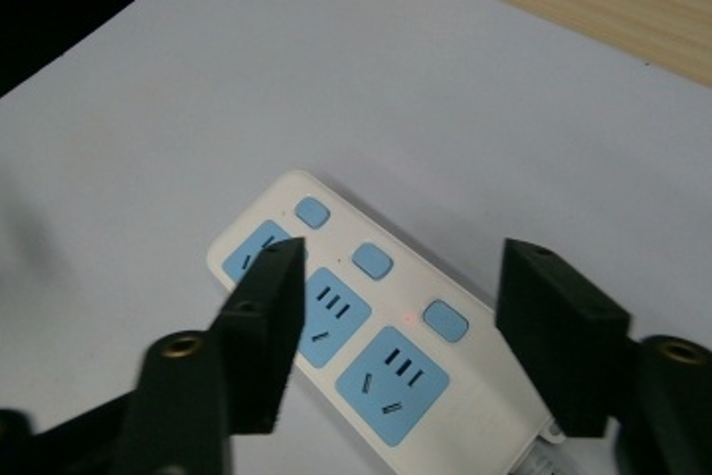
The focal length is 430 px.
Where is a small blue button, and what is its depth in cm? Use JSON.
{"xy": [445, 321], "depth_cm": 17.0}
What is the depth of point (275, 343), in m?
0.076
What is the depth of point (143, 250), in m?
0.268
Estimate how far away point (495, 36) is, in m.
0.267
